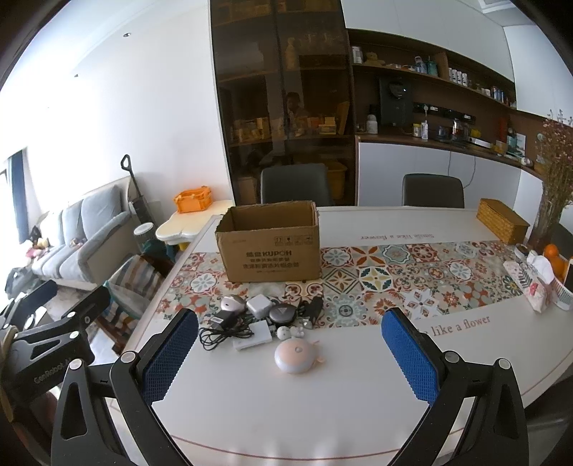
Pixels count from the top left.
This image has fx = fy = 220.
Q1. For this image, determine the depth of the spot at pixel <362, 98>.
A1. 1310 mm.

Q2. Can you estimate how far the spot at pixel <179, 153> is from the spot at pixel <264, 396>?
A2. 1970 mm.

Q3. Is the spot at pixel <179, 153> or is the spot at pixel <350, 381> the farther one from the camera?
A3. The spot at pixel <179, 153>.

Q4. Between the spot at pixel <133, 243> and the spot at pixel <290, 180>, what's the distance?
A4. 1784 mm.

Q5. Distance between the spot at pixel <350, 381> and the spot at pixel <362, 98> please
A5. 1720 mm.

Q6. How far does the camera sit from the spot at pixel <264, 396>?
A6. 309 mm.

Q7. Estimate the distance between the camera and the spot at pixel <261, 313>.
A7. 446 mm.

